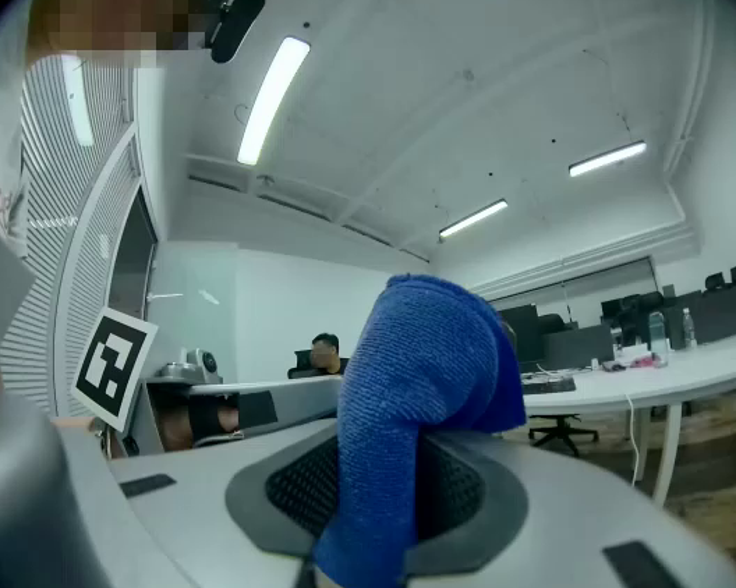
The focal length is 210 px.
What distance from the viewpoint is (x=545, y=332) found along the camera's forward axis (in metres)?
1.634

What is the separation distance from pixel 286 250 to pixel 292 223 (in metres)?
0.510

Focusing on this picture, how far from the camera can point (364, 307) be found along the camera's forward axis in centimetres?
342.4

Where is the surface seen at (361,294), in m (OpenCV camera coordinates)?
(-0.104, 0.010, 3.484)

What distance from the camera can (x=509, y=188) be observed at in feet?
10.103

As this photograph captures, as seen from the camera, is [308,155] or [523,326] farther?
[308,155]

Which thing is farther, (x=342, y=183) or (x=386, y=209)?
(x=386, y=209)

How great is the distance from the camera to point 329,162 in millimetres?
2668

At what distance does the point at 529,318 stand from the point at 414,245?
13.323 feet

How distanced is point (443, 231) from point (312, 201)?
225.7 centimetres

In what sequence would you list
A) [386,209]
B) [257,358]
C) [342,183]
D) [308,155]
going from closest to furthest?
[257,358] → [308,155] → [342,183] → [386,209]

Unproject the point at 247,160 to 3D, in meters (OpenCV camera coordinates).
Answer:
(-1.102, -1.238, 1.649)

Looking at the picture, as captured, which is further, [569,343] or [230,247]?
[230,247]

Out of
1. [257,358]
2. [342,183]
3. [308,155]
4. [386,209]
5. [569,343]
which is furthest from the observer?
[386,209]

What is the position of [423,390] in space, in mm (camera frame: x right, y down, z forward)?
(21, 37, 73)

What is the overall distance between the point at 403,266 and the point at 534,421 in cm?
365.5

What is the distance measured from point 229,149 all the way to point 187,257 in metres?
1.430

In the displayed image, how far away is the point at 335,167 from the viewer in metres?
2.770

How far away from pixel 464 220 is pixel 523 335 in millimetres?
2515

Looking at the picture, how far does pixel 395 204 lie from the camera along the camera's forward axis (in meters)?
3.543

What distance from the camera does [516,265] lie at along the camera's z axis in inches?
141.00

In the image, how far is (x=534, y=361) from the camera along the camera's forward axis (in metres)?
0.999

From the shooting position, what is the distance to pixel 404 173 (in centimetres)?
288.0
